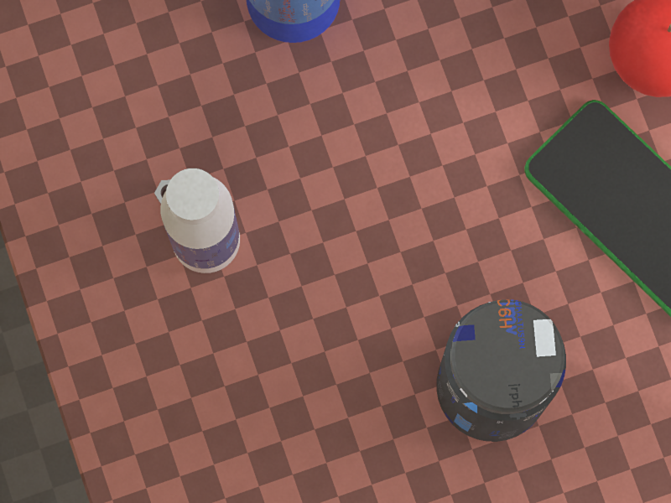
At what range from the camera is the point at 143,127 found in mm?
1378

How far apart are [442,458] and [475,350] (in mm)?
142

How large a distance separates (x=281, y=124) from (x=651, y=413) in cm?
29.3

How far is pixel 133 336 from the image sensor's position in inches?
53.23

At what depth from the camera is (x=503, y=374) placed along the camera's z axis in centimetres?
121.2

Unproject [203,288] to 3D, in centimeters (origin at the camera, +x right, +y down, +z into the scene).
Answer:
(-8.2, 2.3, 135.8)

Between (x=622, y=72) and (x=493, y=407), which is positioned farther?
(x=622, y=72)

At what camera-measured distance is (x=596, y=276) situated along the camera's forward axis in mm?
1359

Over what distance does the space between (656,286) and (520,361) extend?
6.73 inches

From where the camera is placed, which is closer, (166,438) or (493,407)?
(493,407)

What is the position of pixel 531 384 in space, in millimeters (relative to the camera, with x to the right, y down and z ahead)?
(108, 74, 1211)

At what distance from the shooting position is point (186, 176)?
1239 mm

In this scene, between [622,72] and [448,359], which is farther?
[622,72]

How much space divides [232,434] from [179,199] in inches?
6.99

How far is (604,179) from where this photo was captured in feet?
4.470

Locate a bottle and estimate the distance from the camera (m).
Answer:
(200,220), 1.240 m

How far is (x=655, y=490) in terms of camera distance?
133.3cm

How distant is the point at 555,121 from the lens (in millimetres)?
1378
